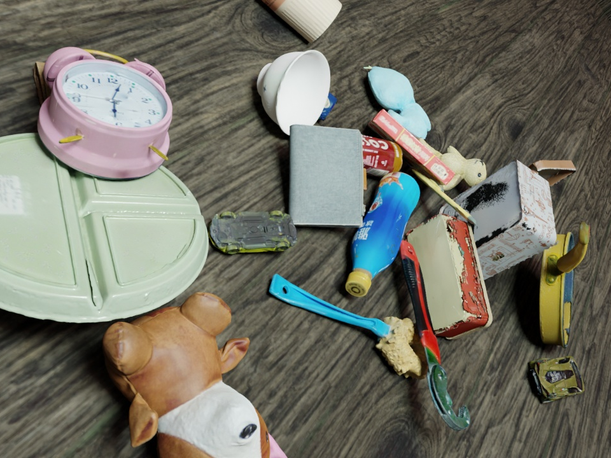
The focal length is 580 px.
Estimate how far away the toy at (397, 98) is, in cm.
99.1
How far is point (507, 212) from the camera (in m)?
0.893
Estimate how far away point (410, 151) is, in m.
0.917
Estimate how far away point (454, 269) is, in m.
0.807
